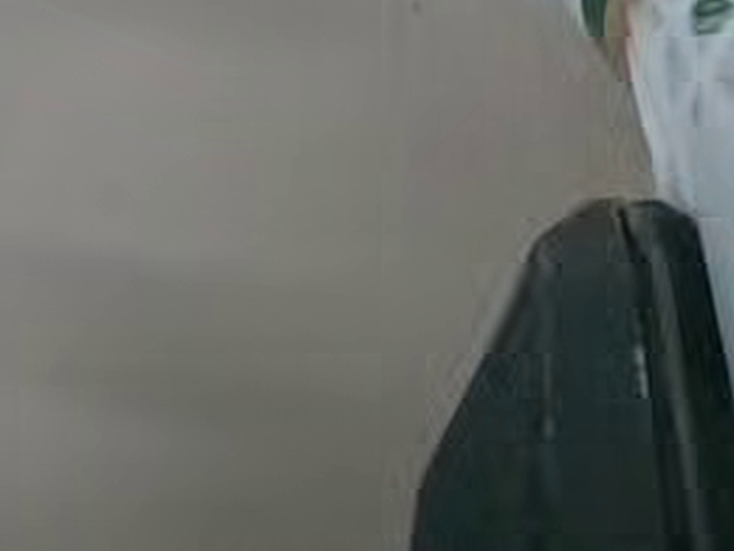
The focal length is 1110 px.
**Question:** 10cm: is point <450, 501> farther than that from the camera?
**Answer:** no

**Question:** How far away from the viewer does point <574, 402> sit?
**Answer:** approx. 6.5cm

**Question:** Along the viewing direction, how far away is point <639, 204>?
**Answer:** approx. 8.3cm

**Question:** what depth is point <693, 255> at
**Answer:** approx. 7.5cm

